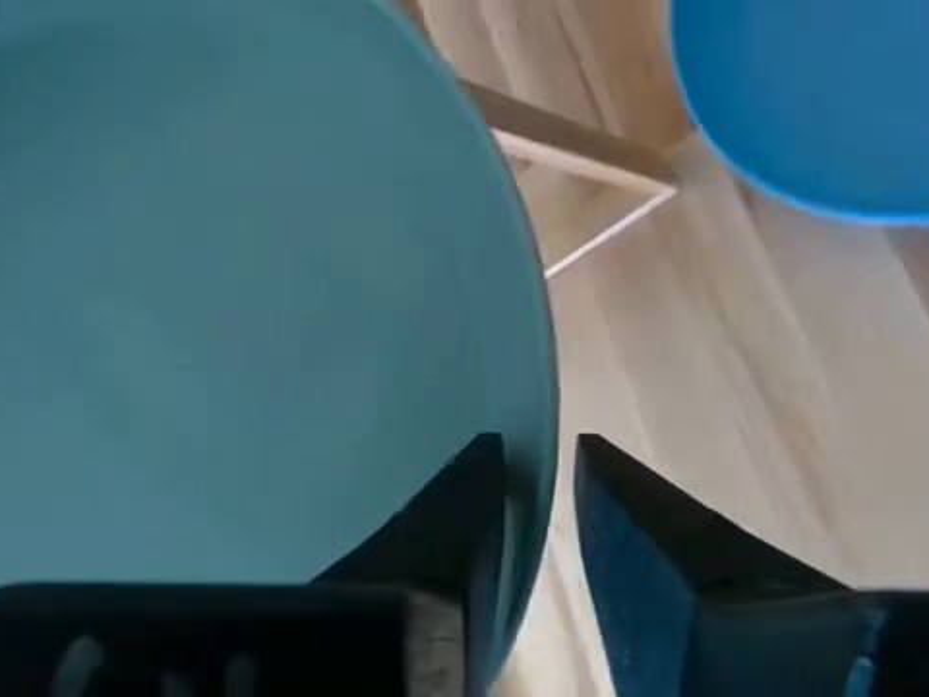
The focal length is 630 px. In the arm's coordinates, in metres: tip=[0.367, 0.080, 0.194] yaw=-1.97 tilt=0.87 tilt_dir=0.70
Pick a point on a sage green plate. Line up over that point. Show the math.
Sage green plate: pixel (208, 322)
Spot straight below the gripper: (887, 402)
Offset right in the image: about -0.062 m
Offset up in the image: about 0.026 m
Image right, in the arm's axes = (cos(yaw), sin(yaw)) = (cos(-1.97), sin(-1.97)) = (-0.389, -0.921)
Image up, in the arm's axes = (-sin(yaw), cos(yaw)) = (0.921, -0.389)
Move = offset right * image right + offset up * image up = -0.062 * (-0.389, -0.921) + 0.026 * (0.921, -0.389) = (0.048, 0.047) m
Target = tip + move = (0.367, 0.080) + (0.048, 0.047) = (0.415, 0.127) m
Length of the move = sqrt(0.048^2 + 0.047^2) = 0.067 m
Lined up to begin with (within 0.02 m)? 0.067 >= 0.02, so no
